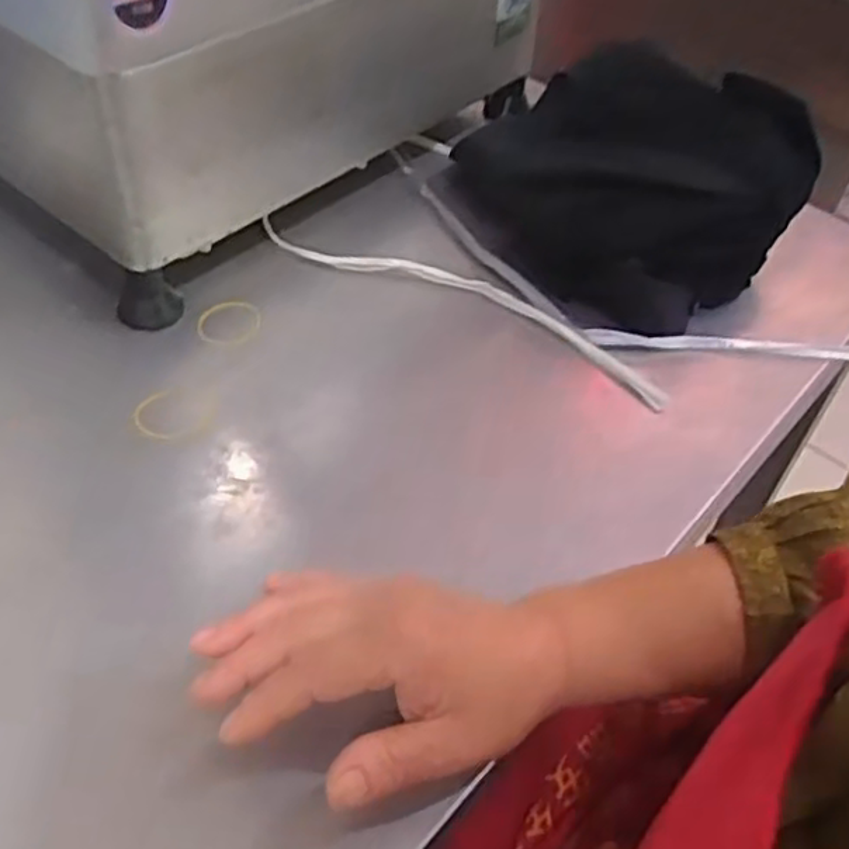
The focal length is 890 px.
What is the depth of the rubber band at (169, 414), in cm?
51.2
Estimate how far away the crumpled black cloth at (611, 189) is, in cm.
62.9
